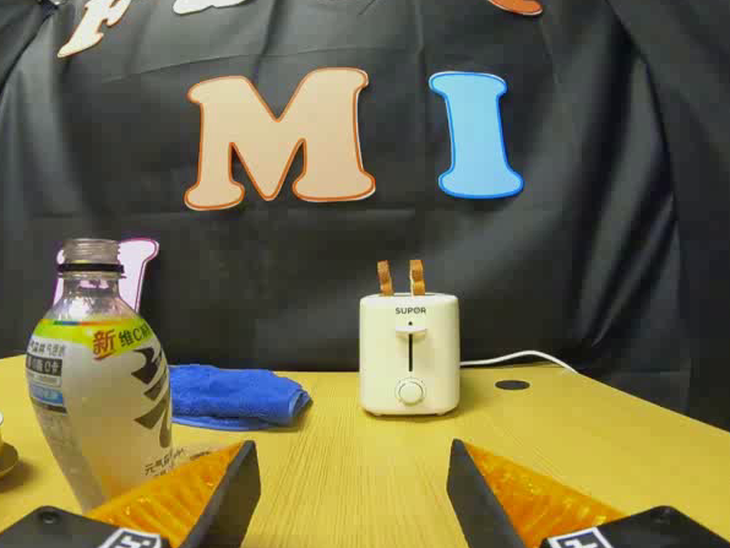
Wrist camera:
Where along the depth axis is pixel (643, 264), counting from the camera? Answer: approx. 67.5 cm
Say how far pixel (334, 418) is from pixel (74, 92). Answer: approx. 115.0 cm
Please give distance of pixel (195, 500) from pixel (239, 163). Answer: approx. 72.8 cm
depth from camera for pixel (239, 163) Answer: approx. 71.2 cm
